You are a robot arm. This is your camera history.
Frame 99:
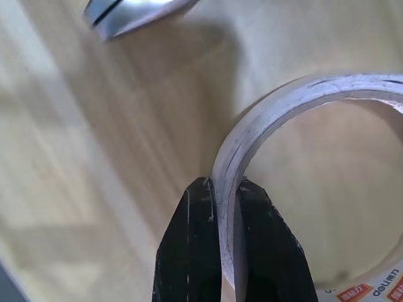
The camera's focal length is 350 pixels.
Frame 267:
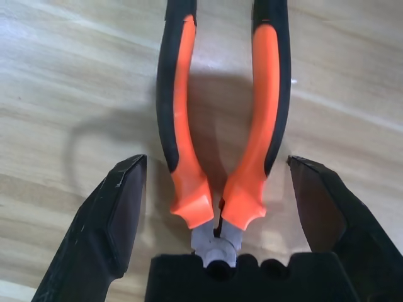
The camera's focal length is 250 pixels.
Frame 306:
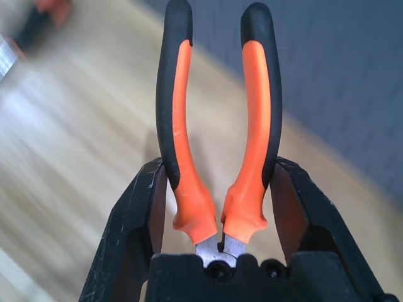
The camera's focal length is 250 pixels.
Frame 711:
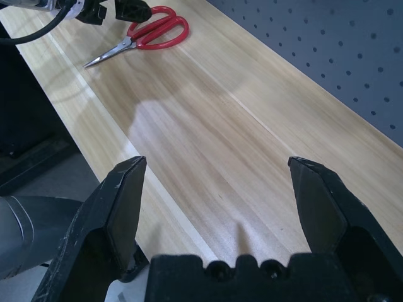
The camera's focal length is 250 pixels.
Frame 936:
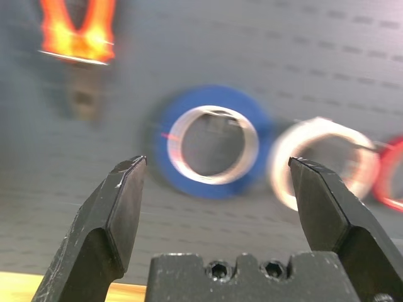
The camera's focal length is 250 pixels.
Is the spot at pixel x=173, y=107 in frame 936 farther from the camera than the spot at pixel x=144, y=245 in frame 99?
yes

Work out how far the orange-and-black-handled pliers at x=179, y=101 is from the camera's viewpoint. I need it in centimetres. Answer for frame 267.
10.6

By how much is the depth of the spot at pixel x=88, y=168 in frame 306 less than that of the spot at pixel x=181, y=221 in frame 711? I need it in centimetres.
5.0

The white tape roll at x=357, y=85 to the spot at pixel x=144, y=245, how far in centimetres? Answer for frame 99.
8.6

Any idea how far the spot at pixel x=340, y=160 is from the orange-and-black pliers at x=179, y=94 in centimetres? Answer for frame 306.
19.4

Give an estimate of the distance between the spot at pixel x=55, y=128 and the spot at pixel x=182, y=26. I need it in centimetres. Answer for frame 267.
7.6

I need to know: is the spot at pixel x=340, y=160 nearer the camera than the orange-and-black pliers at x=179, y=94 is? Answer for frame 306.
no

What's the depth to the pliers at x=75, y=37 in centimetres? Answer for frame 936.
19.8

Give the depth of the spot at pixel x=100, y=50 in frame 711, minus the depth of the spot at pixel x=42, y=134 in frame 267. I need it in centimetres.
24.9

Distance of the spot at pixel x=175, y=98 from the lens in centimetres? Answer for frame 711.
32.0

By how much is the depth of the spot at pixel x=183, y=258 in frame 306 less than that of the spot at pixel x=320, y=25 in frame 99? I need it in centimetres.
5.3

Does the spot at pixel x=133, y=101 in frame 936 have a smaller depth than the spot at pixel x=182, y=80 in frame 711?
yes

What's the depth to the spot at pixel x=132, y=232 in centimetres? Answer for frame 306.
7.7

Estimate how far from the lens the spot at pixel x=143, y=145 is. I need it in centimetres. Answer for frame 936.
26.0

